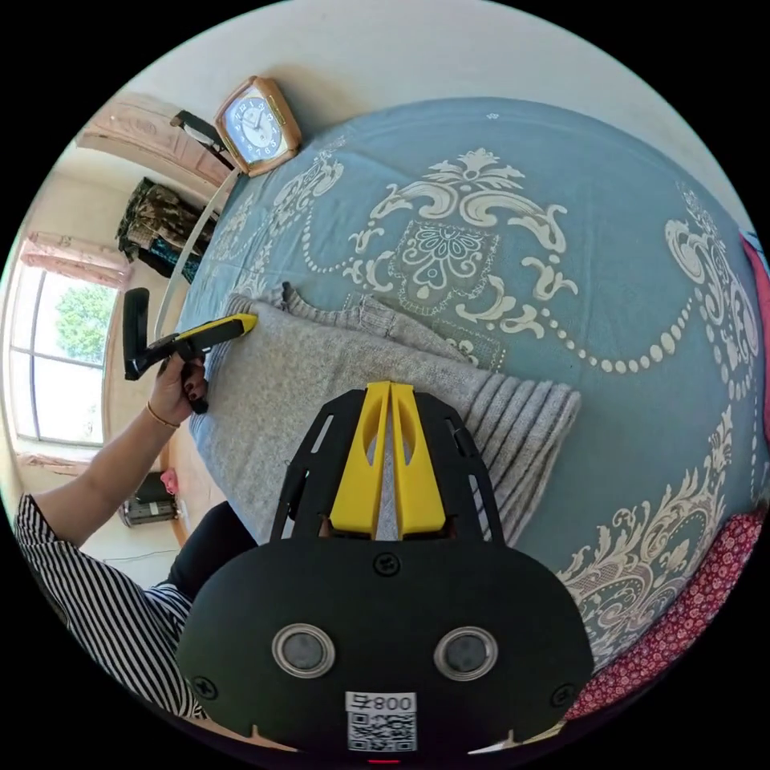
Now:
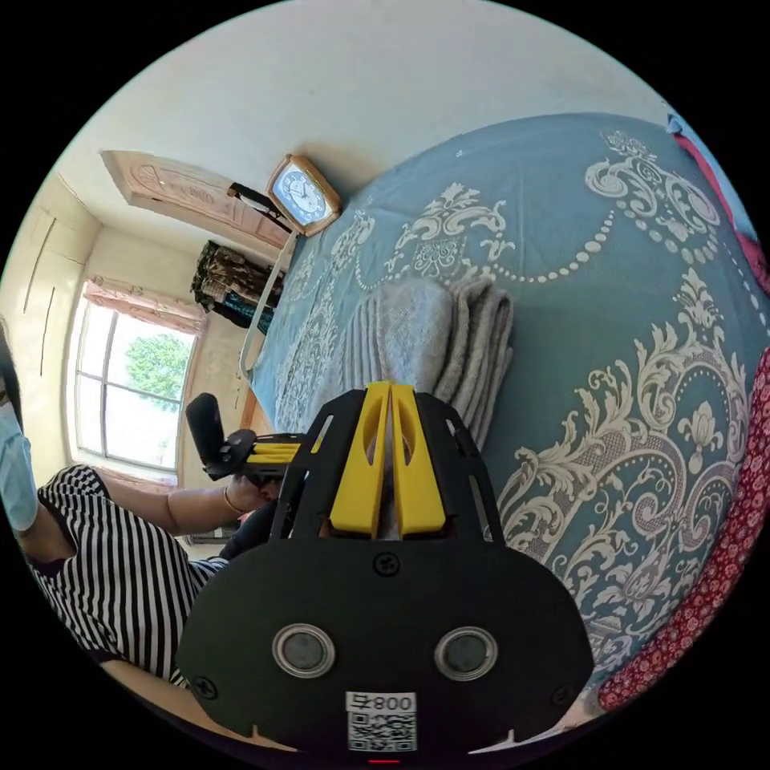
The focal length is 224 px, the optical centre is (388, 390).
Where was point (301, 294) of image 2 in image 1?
[228, 253]
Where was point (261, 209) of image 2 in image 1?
[204, 141]
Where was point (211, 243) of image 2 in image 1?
[146, 180]
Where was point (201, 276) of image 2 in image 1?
[129, 220]
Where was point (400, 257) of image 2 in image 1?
[378, 234]
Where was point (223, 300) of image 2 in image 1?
[149, 247]
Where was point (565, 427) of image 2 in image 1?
[571, 559]
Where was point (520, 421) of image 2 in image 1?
[528, 549]
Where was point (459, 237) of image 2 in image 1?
[486, 233]
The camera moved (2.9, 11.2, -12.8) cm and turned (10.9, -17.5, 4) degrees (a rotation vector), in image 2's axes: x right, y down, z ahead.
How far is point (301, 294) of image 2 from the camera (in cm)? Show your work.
Same point in image 1: (228, 253)
Lens distortion: too large to triangulate
Depth by eye ~ 76.7 cm
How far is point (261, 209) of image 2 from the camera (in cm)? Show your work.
Same point in image 1: (204, 141)
Lens distortion: too large to triangulate
Depth by eye ~ 90.1 cm
